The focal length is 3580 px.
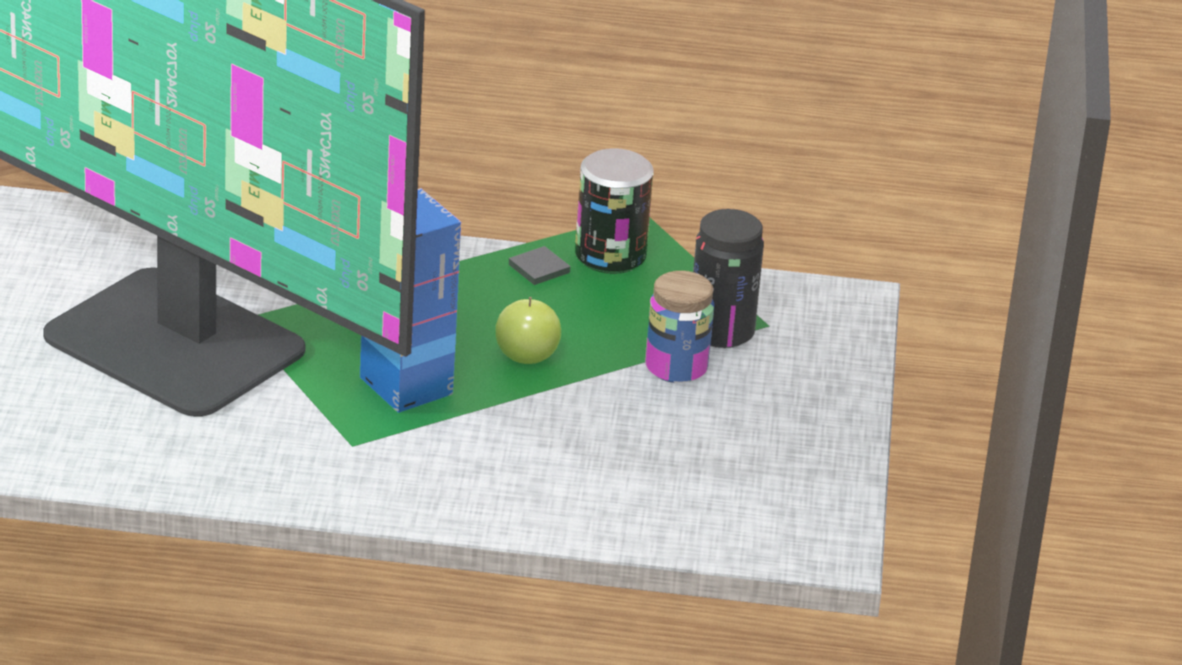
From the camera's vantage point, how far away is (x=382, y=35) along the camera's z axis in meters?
3.142

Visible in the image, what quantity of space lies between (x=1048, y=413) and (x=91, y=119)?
38.42 inches

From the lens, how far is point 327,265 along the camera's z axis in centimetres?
331.6

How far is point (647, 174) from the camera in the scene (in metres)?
3.622

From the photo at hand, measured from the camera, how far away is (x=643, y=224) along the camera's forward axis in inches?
143.58

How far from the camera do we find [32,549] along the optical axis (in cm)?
468.0

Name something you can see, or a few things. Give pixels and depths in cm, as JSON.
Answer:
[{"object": "can", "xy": [614, 210], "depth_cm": 361.9}]

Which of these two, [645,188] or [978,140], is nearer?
[645,188]

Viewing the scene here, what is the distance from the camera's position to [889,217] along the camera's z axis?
550.7 cm

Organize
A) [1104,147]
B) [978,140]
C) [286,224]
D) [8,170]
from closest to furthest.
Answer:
[1104,147]
[286,224]
[8,170]
[978,140]

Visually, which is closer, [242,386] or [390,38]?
[390,38]

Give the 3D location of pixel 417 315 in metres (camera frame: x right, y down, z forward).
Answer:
(-0.164, -0.016, 3.385)

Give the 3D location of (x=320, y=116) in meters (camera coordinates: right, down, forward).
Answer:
(-0.245, -0.195, 3.236)

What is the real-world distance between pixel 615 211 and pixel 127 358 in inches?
20.41

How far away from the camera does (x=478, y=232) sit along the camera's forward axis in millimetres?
5397

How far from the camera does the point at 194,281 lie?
346.0 centimetres

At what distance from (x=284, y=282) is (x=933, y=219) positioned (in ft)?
7.543

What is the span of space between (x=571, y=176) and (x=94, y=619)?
1.304 metres
